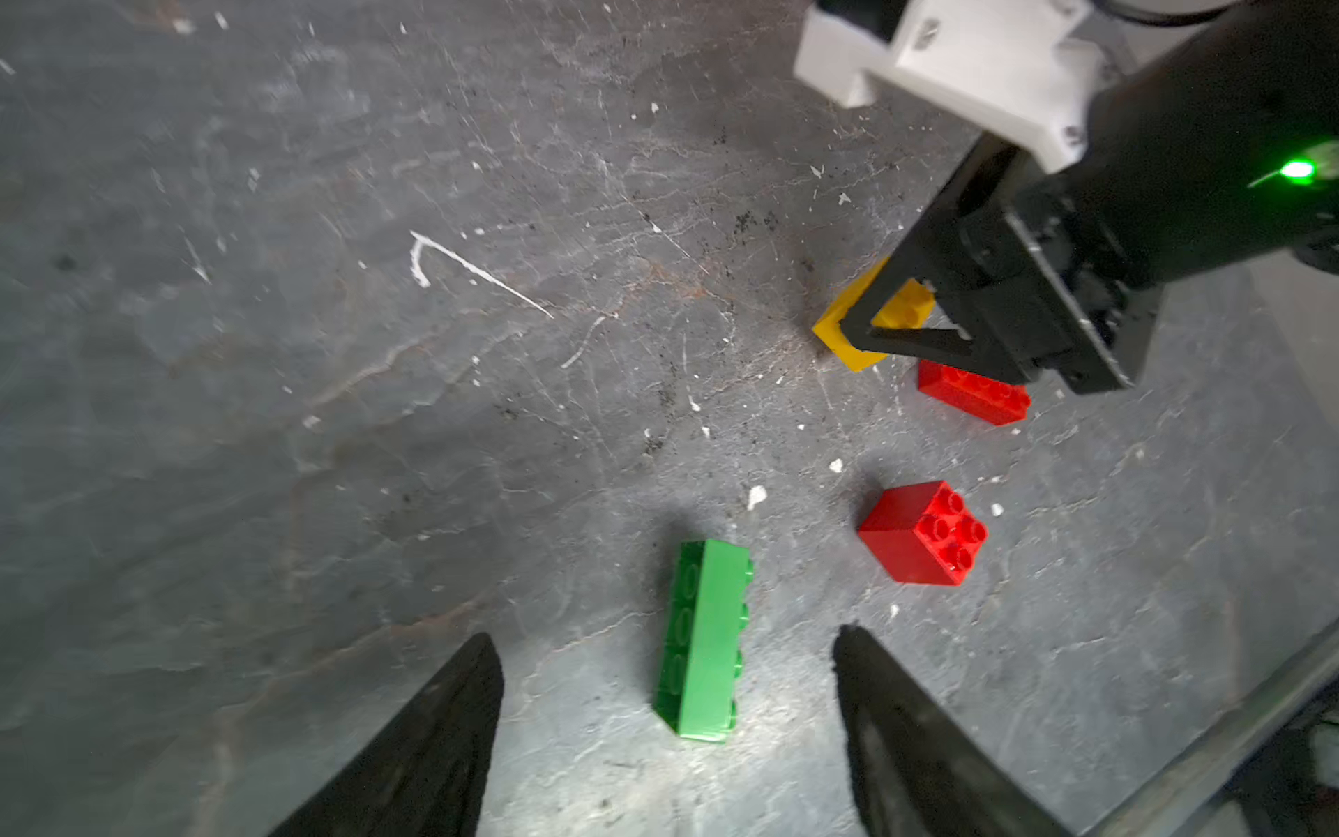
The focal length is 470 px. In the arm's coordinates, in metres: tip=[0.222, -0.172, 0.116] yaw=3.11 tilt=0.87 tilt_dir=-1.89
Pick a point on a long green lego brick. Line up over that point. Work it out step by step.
Long green lego brick: at (708, 612)
Where the gripper would land: (585, 625)
Gap right in the picture ≈ 0.040 m
Gap up in the picture ≈ 0.005 m
Picture right, in the arm's axes = (cos(yaw), sin(yaw)) = (cos(3.11), sin(3.11)) = (-1.000, 0.032)
Picture up, in the arm's axes = (-sin(yaw), cos(yaw)) = (-0.032, -1.000)
Move = gap right * picture right + gap up * picture up = 0.040 * (-1.000, 0.032) + 0.005 * (-0.032, -1.000) = (-0.040, -0.004) m
Goal = tip + move = (0.222, -0.172) + (-0.040, -0.004) = (0.182, -0.176) m
Distance to move = sqrt((-0.040)^2 + (-0.004)^2) = 0.040 m
Lined up to begin with (within 0.02 m)? 0.040 >= 0.02, so no
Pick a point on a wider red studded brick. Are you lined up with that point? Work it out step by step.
Wider red studded brick: at (923, 533)
Where the gripper would land: (585, 625)
Gap right in the picture ≈ 0.140 m
Gap up in the picture ≈ 0.034 m
Picture right, in the arm's axes = (cos(yaw), sin(yaw)) = (cos(3.11), sin(3.11)) = (-1.000, 0.032)
Picture up, in the arm's axes = (-sin(yaw), cos(yaw)) = (-0.032, -1.000)
Move = gap right * picture right + gap up * picture up = 0.140 * (-1.000, 0.032) + 0.034 * (-0.032, -1.000) = (-0.141, -0.030) m
Goal = tip + move = (0.222, -0.172) + (-0.141, -0.030) = (0.081, -0.202) m
Distance to move = sqrt((-0.141)^2 + (-0.030)^2) = 0.144 m
Lined up (within 0.02 m)? 0.144 >= 0.02, so no
